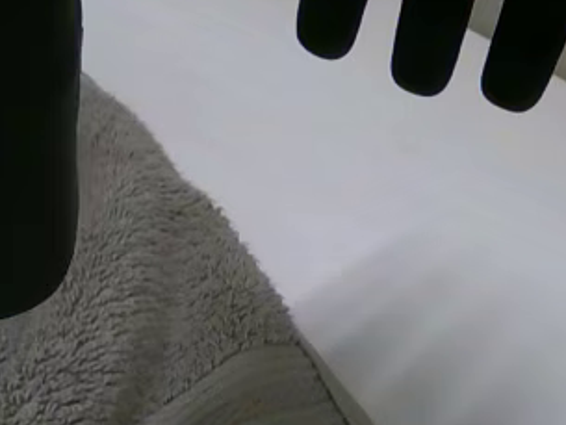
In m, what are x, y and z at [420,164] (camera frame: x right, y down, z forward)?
(0.072, -0.025, 0.381)

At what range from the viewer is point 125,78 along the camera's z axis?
1.238ft

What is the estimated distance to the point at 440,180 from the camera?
0.373 metres

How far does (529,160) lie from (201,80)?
19.5 cm

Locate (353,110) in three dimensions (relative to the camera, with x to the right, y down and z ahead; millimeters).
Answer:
(40, -57, 415)

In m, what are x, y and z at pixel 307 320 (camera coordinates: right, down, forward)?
(0.009, 0.039, 0.261)

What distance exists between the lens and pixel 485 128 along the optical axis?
17.59 inches

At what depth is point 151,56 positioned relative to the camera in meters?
0.406

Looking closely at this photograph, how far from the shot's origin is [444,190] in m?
0.365

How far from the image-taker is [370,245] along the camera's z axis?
0.309 meters

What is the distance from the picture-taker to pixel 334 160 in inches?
14.24

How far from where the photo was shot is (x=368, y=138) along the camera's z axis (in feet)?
1.280

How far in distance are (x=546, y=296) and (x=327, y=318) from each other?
0.357 feet

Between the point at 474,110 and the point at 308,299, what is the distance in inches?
9.68

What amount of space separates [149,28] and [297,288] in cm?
22.6

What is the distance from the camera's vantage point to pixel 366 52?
497 mm
